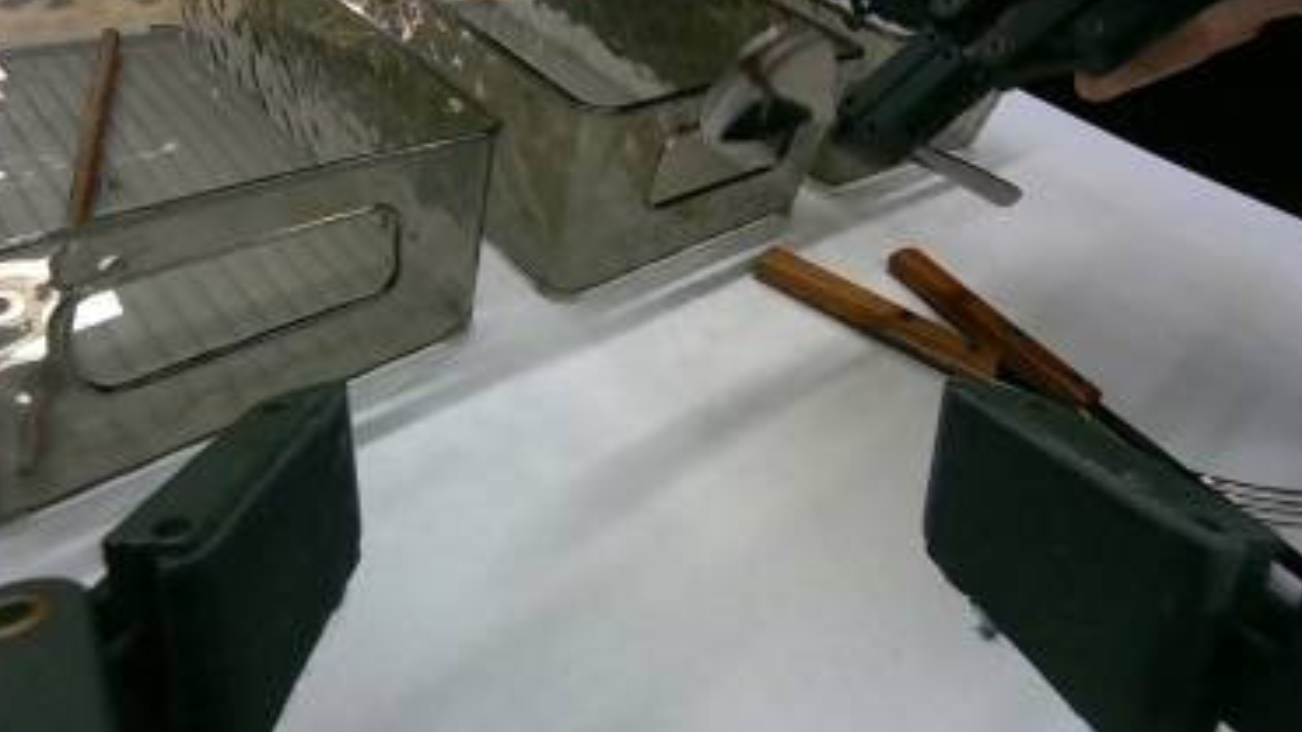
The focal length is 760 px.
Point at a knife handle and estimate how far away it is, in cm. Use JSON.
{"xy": [827, 292], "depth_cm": 30.0}
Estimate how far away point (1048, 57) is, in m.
0.202
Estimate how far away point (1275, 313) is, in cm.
37.8
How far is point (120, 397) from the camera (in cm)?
18.0
